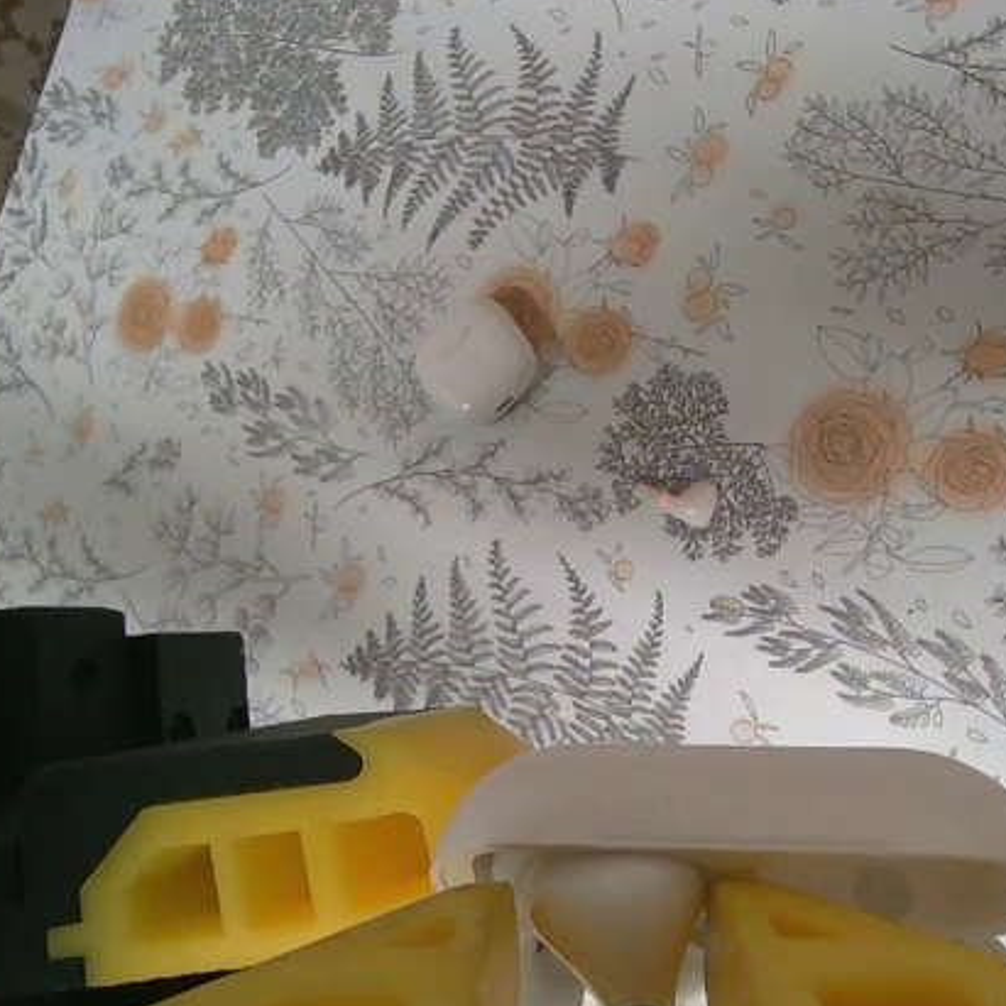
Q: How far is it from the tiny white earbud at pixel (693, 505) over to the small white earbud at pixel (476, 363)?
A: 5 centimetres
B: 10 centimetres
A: B: 10 centimetres
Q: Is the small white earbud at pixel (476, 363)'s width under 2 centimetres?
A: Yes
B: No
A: B: No
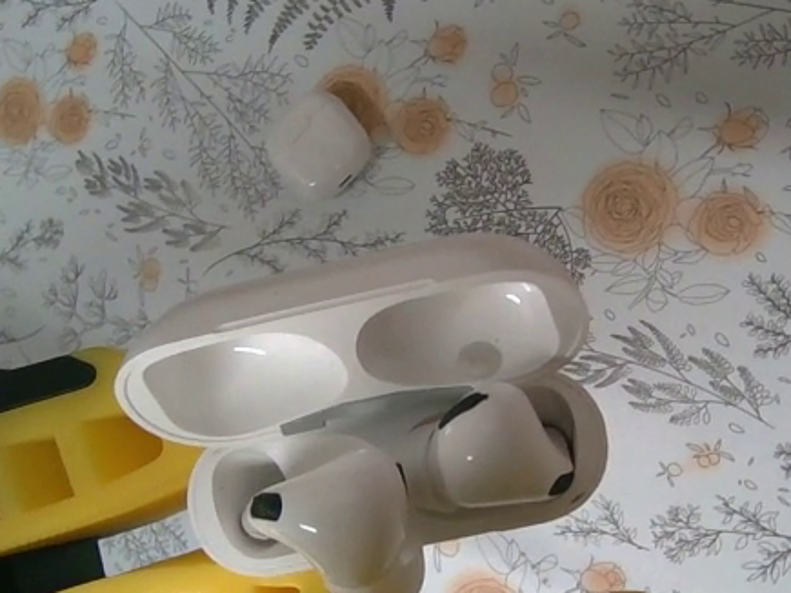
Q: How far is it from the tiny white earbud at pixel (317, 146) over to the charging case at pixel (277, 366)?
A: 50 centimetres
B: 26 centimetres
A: B: 26 centimetres
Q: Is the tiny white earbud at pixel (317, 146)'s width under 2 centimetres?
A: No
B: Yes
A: A: No
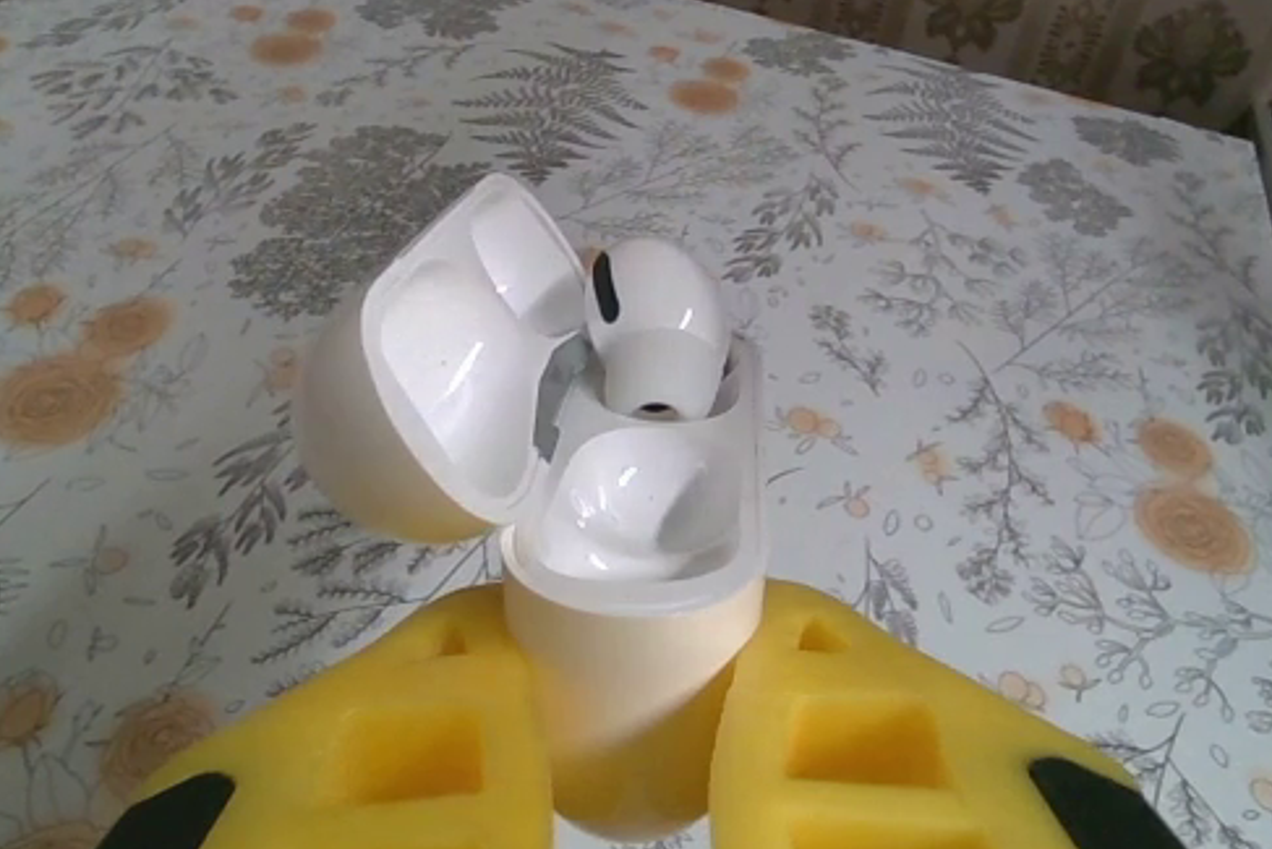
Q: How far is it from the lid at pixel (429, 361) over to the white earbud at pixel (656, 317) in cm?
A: 3 centimetres.
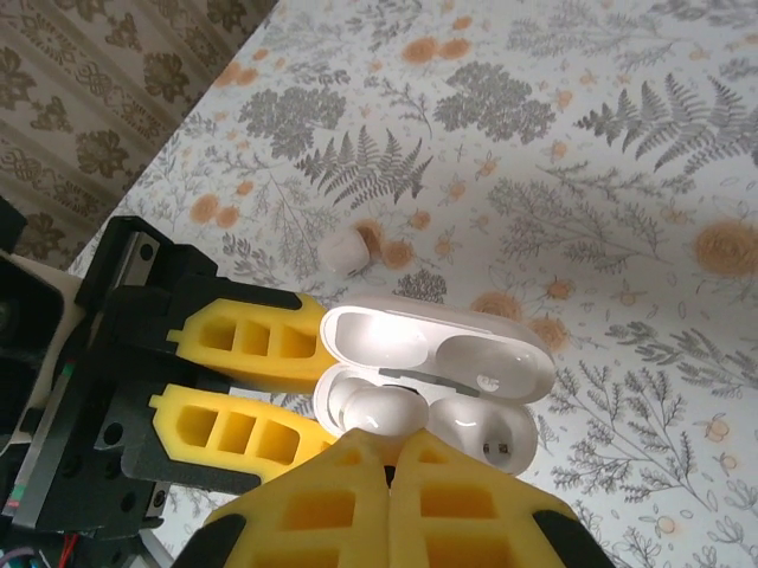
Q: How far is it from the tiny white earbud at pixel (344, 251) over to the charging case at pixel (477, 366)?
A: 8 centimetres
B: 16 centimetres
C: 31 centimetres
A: C: 31 centimetres
